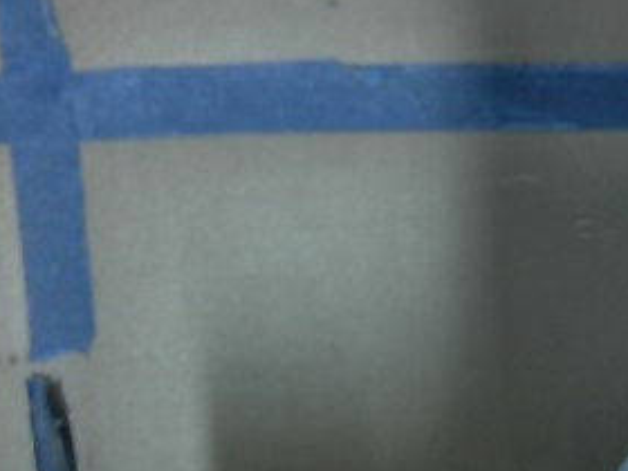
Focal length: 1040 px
What's the z-distance of point (x=196, y=425) from the camera?
0.173 meters.

Report the point-to-point distance between point (x=620, y=128) and point (x=196, y=425).
0.083 meters.

Depth estimate for point (x=575, y=149), please.
0.160 meters.

What's the camera depth reading for point (x=620, y=128)?
0.159 meters.

Could you tell me how far apart point (x=247, y=191) and point (x=310, y=7) really are?
0.030 meters.

How far away does point (x=247, y=191) sit from the point where this was shot?
0.167 meters.

How far away does point (x=586, y=108) sit from the point where this was shot?
0.159 meters.

